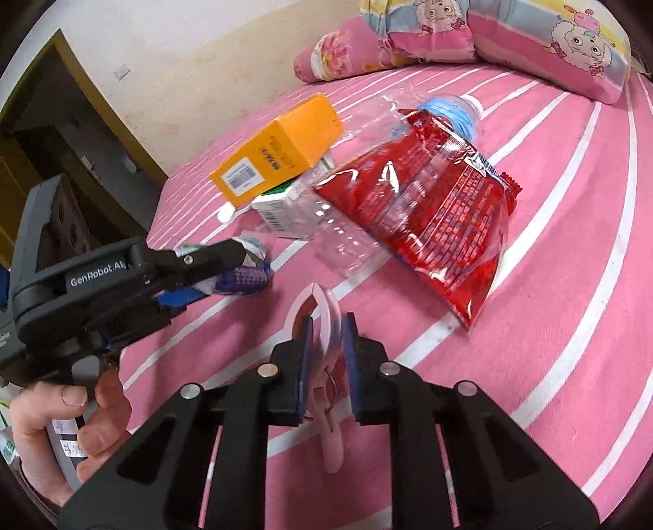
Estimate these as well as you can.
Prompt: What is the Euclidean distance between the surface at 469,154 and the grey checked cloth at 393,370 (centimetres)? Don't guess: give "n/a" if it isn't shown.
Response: n/a

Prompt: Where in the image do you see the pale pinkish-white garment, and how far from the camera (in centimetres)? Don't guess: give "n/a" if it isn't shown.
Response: n/a

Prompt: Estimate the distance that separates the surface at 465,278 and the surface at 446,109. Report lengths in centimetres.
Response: The distance is about 13.7 centimeters.

